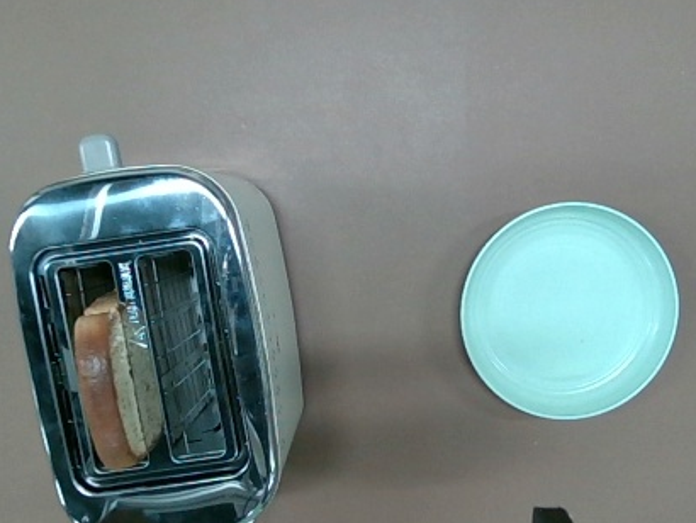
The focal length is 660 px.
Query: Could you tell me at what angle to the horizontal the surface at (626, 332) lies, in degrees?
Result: 3 deg
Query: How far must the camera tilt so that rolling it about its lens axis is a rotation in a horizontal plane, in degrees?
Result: 5 deg
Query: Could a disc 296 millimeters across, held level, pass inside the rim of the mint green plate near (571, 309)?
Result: no
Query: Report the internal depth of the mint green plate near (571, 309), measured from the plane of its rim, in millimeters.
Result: 14 millimeters
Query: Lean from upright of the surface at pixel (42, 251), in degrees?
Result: 83 deg
